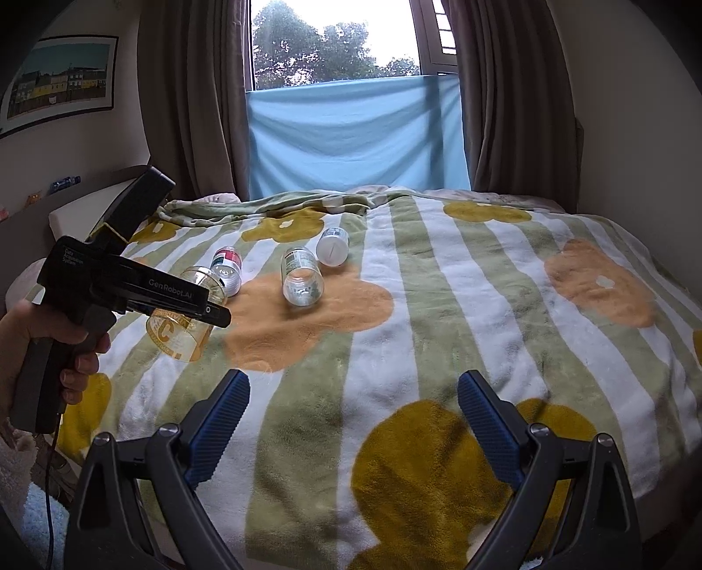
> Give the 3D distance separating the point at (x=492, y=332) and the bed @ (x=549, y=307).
128 mm
